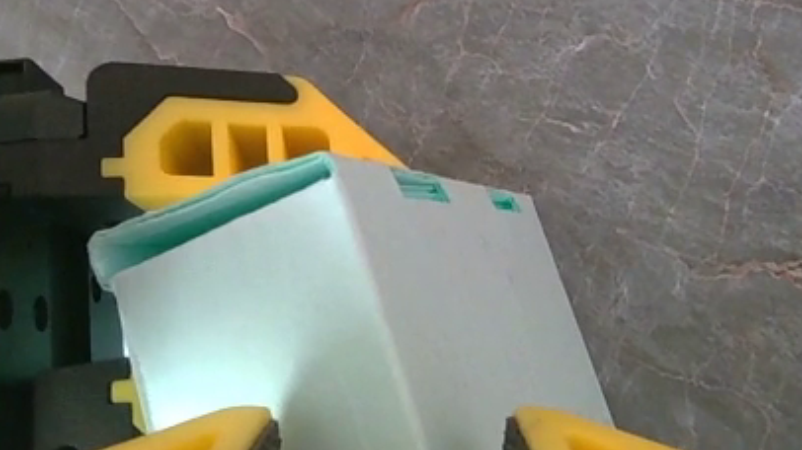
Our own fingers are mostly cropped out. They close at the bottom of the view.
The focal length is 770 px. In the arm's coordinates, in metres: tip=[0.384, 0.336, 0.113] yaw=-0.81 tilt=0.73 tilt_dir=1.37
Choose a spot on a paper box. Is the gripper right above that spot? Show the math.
Paper box: at (366, 336)
Spot straight below the gripper: (425, 427)
Error right in the picture ~ -0.005 m
Error up in the picture ~ 0.013 m
Picture right, in the arm's axes = (cos(yaw), sin(yaw)) = (cos(-0.81), sin(-0.81)) = (0.689, -0.724)
Picture up, in the arm's axes = (-sin(yaw), cos(yaw)) = (0.724, 0.689)
Move = error right * picture right + error up * picture up = -0.005 * (0.689, -0.724) + 0.013 * (0.724, 0.689) = (0.006, 0.013) m
Target = tip + move = (0.384, 0.336) + (0.006, 0.013) = (0.390, 0.349) m
Length of the move = sqrt(0.006**2 + 0.013**2) = 0.014 m
Lined up (within 0.02 m)? 0.014 < 0.02, so yes
